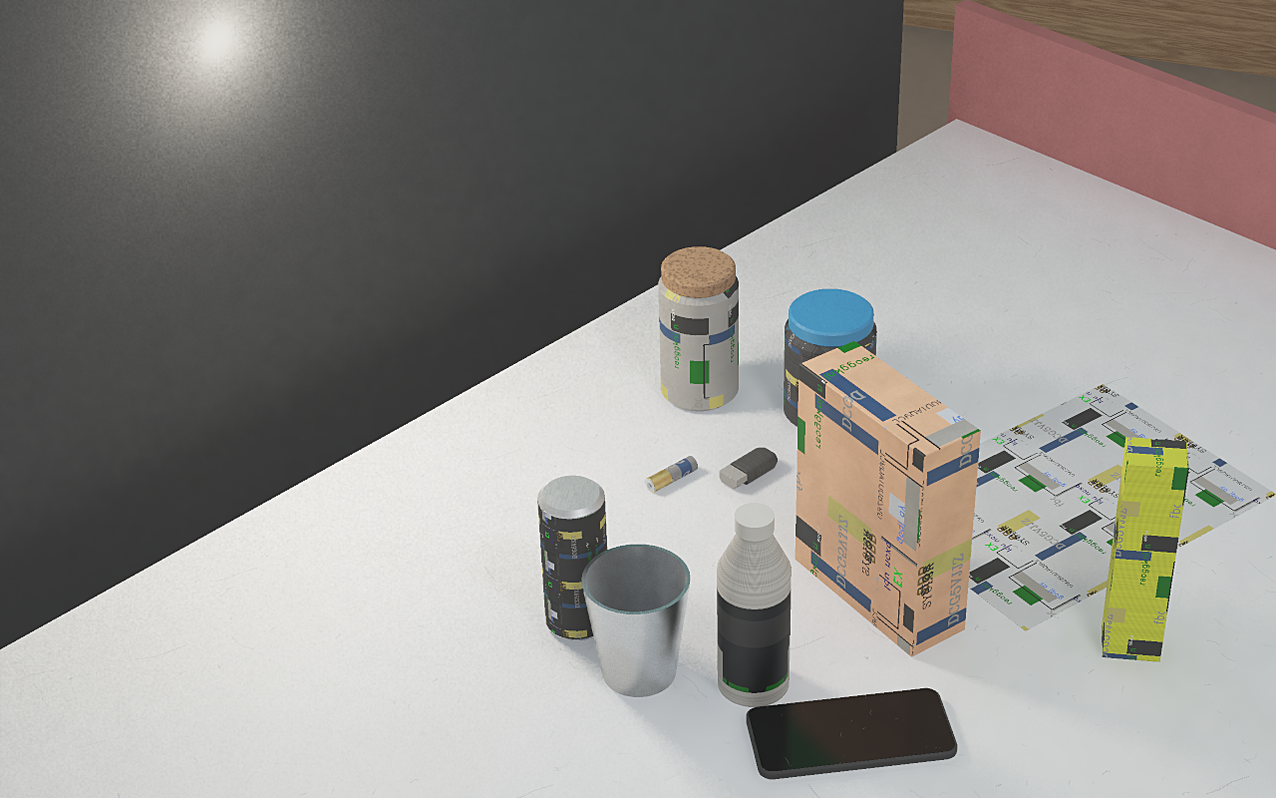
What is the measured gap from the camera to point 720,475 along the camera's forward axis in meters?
1.928

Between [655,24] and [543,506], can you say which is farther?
[655,24]

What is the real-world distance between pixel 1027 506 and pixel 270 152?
0.726m

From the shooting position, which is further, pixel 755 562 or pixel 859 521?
pixel 859 521

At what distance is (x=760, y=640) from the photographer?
1662mm

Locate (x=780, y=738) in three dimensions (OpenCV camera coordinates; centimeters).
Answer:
(10.8, 25.8, 166.1)

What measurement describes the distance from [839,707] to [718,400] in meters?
0.412

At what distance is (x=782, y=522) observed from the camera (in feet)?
6.192

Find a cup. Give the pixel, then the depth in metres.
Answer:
(638, 636), 1.665 metres

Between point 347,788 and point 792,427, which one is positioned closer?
point 347,788

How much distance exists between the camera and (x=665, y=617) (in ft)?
5.447

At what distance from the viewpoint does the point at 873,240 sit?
2.261m

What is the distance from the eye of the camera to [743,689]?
1.693 meters

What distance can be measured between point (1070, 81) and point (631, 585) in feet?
2.950

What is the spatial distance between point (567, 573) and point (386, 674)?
168mm

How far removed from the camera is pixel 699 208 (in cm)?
236.6

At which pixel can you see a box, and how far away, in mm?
[1143,548], 1667 mm

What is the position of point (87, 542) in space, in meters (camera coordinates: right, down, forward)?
(-0.487, 0.127, 1.934)

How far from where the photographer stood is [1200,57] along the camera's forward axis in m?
4.457
